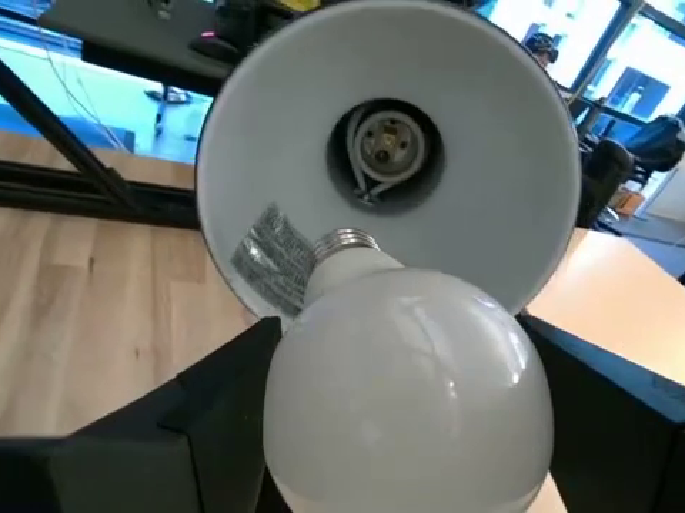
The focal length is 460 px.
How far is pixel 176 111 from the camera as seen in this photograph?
108.12 inches

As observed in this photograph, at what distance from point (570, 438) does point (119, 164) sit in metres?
0.752

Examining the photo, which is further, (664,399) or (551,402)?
(551,402)

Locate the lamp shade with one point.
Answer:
(493, 187)

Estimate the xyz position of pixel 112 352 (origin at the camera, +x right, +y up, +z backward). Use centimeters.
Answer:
(-21.5, -9.0, -43.9)

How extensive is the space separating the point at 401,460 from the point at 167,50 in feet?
3.044

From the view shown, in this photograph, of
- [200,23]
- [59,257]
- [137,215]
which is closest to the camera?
[59,257]

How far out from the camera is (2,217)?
0.536m

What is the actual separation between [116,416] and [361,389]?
0.035 metres

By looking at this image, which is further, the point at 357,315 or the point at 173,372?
the point at 173,372

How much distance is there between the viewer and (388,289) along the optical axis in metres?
0.082

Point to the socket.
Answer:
(386, 143)

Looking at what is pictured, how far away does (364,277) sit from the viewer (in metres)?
0.086

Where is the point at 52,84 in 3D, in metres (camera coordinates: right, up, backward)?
(-1.444, 0.857, -2.340)

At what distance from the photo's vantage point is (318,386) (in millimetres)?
75

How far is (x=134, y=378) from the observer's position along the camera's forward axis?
42.4cm

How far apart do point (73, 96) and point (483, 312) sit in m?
2.773

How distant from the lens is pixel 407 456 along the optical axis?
69 mm

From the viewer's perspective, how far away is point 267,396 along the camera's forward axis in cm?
8.7
